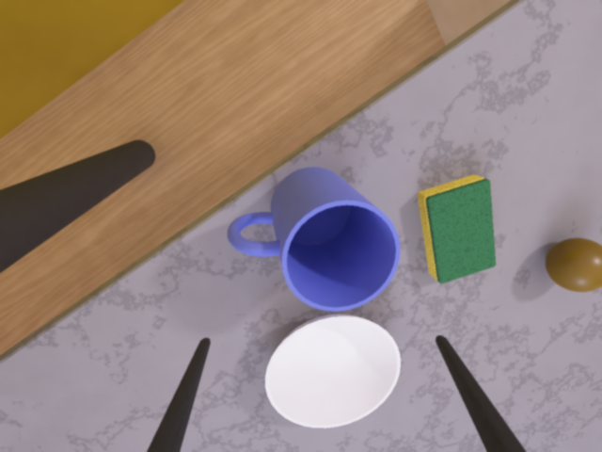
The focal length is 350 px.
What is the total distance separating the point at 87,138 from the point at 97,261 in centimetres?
40.1

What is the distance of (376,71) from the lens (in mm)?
1096

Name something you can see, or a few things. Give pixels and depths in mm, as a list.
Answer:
- ball [576, 265]: 347 mm
- sponge [458, 228]: 336 mm
- bowl [332, 371]: 399 mm
- mug [328, 243]: 338 mm

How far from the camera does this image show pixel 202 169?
3.673ft

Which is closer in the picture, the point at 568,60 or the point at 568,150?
the point at 568,60

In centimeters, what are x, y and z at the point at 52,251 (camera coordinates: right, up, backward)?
(-80.8, -8.4, -113.7)

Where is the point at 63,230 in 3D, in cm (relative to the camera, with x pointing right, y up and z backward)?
(-75.9, -1.4, -111.9)

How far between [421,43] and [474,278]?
0.95 meters

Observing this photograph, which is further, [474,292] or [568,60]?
[474,292]

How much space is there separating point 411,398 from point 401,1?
1.08m

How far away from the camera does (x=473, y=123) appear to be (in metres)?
0.33

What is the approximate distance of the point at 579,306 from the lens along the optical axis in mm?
427

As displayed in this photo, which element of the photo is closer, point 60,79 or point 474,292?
point 474,292

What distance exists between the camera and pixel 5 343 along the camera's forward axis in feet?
4.00

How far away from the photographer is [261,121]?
1095 mm

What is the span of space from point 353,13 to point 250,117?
42.6cm

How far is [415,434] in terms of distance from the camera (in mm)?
461

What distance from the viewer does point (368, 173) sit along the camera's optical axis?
1.083 ft
